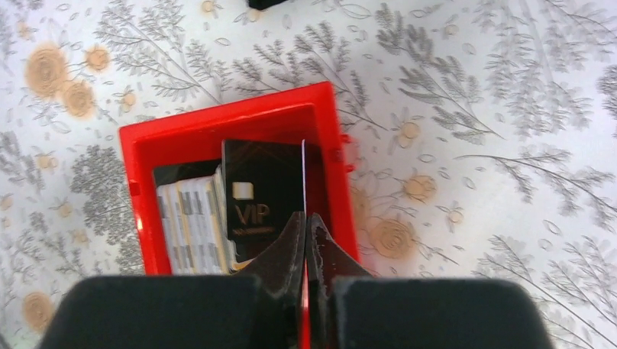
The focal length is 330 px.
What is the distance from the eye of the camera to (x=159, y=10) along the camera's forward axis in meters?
0.255

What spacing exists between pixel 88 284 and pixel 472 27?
0.774 ft

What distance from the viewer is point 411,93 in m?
0.216

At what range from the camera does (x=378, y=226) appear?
0.227 meters

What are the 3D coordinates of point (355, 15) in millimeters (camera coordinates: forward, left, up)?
(221, -31, 106)

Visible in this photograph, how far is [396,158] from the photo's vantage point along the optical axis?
0.221m

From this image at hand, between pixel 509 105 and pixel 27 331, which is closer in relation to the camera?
pixel 509 105

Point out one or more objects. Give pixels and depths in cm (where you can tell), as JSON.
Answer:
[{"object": "black card", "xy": [260, 191], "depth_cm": 17.2}, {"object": "pale card", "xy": [303, 176]}, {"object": "cards", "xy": [188, 221], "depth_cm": 18.1}, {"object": "red bin", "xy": [234, 122], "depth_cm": 16.5}]

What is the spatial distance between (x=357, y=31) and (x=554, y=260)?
192 mm

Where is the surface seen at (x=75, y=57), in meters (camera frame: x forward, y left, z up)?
(0.276, 0.195, 0.098)

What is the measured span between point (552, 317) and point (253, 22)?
0.280 metres

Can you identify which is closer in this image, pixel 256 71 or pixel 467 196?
pixel 467 196

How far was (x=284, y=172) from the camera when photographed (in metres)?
0.176

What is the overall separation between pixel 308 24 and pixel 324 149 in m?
0.116

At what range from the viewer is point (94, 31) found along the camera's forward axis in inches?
10.63

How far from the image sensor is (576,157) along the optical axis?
0.644ft

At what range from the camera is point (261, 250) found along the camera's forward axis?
0.576 feet

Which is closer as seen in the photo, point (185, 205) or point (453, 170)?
point (185, 205)
